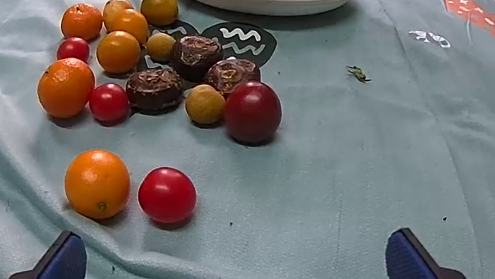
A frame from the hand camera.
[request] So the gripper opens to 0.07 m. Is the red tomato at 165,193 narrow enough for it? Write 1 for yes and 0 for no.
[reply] 1
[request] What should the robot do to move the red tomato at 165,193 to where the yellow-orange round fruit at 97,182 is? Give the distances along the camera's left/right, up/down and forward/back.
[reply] 0.036 m to the left, then 0.005 m up, then 0.006 m back
